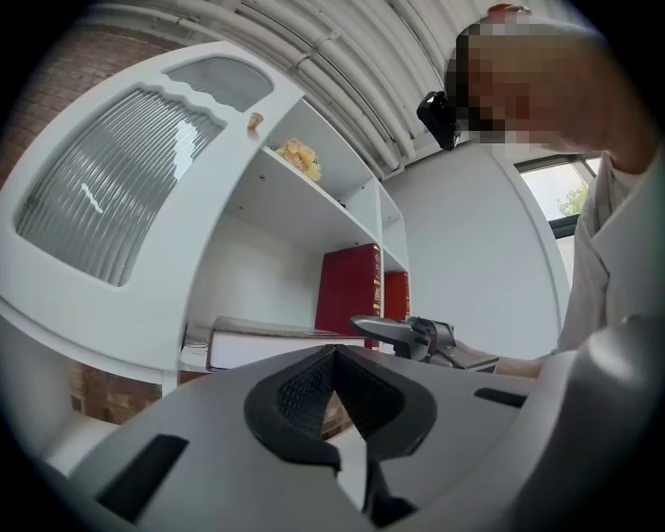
Can you measure the surface at x=242, y=302 to the surface at x=472, y=235?
(1) 2542 millimeters
(2) 838 millimeters
(3) 1756 millimeters
(4) 1213 millimeters
Answer: 4
The surface at x=394, y=220 is it farther from camera than the surface at x=342, y=275?
(1) Yes
(2) No
Answer: 1
At what distance from the camera does the surface at x=472, y=235 appear?
(1) 784 millimeters
(2) 1135 millimeters
Answer: 1
Give me the range from the camera to the surface at x=337, y=243.
(1) 492 millimeters
(2) 1984 millimeters
(3) 245 millimeters
(4) 988 millimeters
Answer: 1
How far is the surface at x=318, y=232 from where the picture was taken?
(1) 709 millimeters
(2) 1144 millimeters
(3) 440 millimeters
Answer: 3
Estimate the real-world distance between the surface at x=391, y=187 and the surface at x=342, y=275.
(1) 1280 millimeters
(2) 2797 millimeters
(3) 1892 millimeters
Answer: 1
